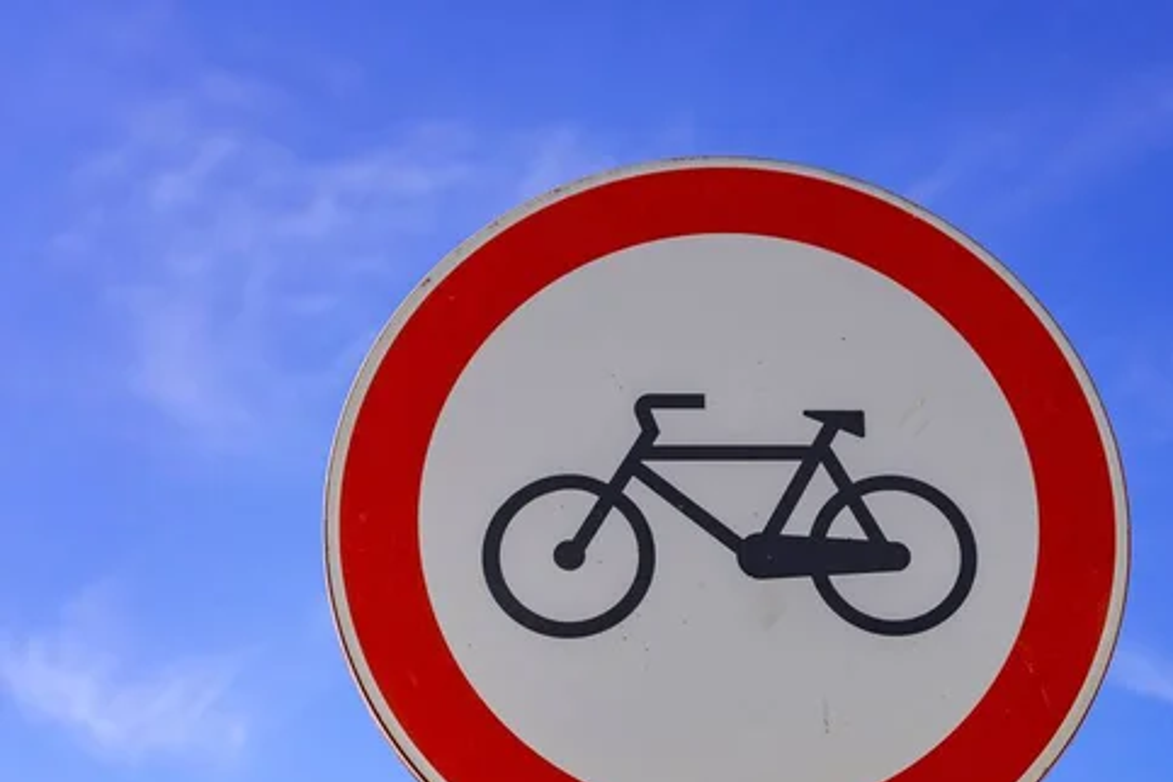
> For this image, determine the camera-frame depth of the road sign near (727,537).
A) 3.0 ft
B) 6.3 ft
B
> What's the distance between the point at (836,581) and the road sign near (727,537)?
0.3 ft
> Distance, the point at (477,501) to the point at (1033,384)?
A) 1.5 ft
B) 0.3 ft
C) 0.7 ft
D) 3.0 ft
A
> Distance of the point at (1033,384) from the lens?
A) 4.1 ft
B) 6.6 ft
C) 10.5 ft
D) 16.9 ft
B
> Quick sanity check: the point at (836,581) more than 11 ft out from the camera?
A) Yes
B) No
B
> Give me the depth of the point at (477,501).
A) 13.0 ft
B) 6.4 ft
B
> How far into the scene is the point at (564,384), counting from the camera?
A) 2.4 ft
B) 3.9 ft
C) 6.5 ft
C
